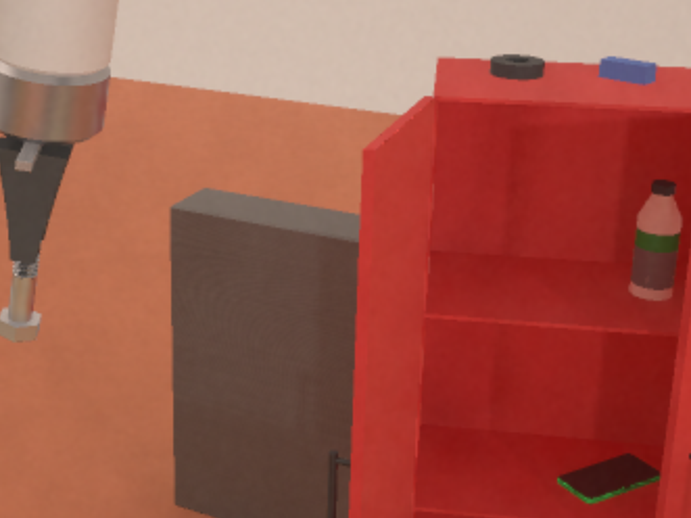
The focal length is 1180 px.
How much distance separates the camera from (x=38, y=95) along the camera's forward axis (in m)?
0.64

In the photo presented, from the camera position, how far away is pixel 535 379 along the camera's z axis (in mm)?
1823

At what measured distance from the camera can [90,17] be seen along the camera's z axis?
0.63 metres

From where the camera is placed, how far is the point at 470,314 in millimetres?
1554

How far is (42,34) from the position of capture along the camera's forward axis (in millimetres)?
627

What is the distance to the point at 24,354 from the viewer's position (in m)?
2.69

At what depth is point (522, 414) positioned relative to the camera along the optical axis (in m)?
1.85

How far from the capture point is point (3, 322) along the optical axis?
0.74m
